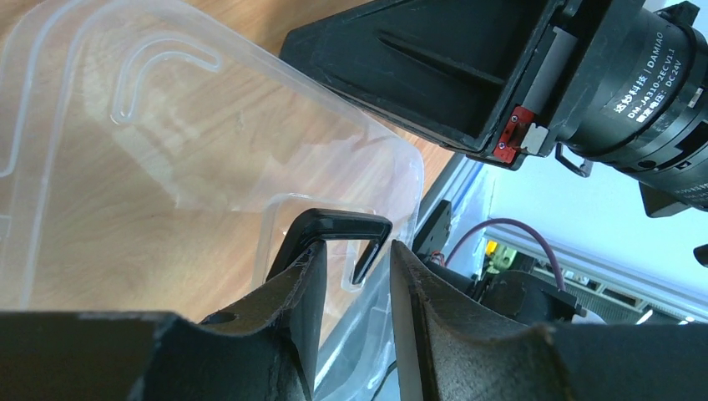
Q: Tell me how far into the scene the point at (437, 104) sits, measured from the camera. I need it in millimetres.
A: 134
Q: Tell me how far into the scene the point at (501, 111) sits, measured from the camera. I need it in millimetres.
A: 125
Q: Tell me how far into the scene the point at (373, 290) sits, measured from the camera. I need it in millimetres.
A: 322
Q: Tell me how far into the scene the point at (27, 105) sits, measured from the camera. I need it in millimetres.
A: 87
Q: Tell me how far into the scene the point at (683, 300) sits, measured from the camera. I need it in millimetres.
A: 570
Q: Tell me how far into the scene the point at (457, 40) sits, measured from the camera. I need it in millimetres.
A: 129
